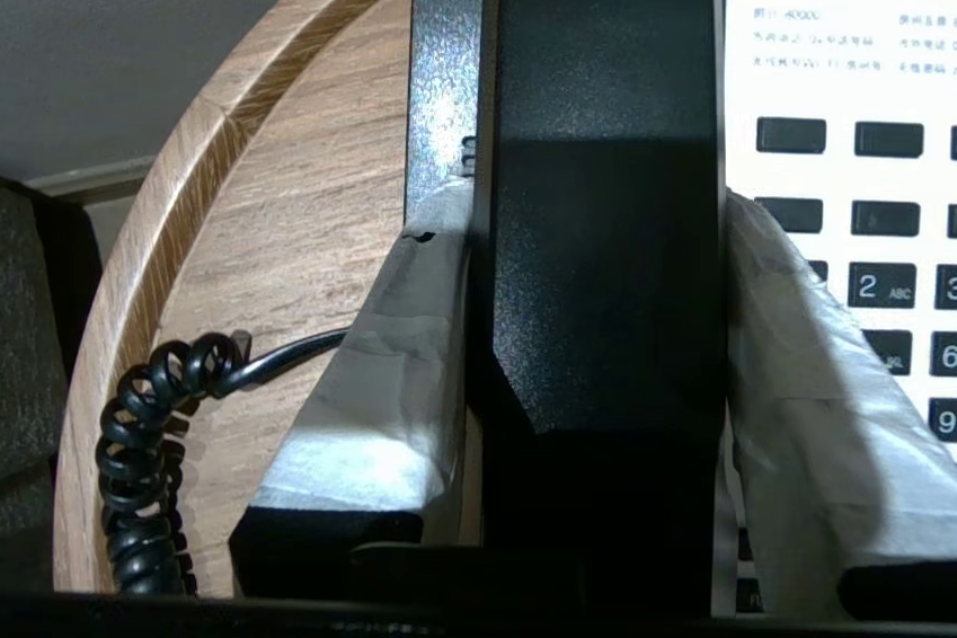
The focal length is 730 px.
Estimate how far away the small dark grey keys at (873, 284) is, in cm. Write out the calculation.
Physical span ≈ 1.5 cm
Edge pixels: (849, 284), (915, 286)
Apparent span = √((915 − 849)² + (286 − 284)²) = 66 px
Distance = focal length × physical span ÷ apparent span = 730 × 1.5 ÷ 66 = 16.6 cm
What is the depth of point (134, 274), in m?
0.201
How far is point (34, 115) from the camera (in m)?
0.559
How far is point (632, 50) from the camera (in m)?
0.099
